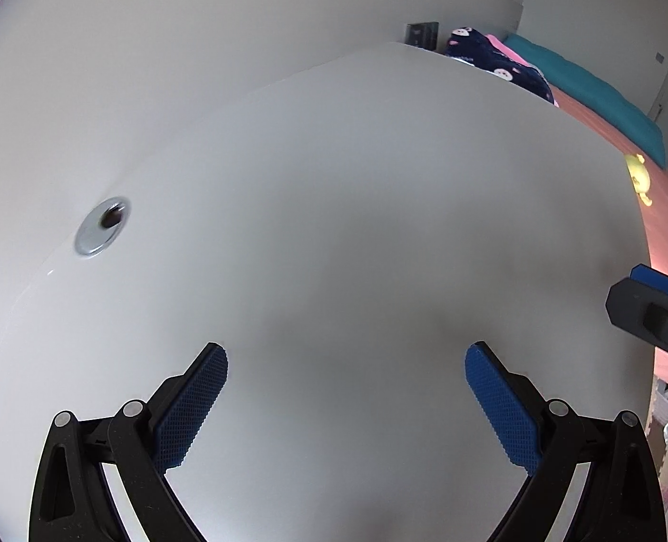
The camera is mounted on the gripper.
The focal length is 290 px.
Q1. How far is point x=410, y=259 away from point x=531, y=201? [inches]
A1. Approx. 5.4 inches.

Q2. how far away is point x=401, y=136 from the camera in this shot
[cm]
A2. Approx. 24.6 centimeters.

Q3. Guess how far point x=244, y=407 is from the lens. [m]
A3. Approx. 0.131 meters.

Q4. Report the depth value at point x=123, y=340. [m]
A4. Approx. 0.147 meters.

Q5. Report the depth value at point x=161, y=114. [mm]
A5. Approx. 224 millimeters.

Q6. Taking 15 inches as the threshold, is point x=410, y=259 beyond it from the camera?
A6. No.

